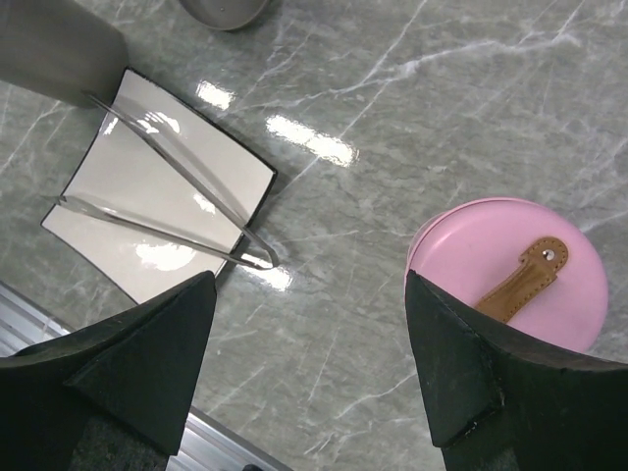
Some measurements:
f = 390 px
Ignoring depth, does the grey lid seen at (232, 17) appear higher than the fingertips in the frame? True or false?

True.

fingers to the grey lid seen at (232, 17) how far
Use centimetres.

38.0

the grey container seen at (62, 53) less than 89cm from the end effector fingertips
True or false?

True.

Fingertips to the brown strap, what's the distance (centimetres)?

13.7

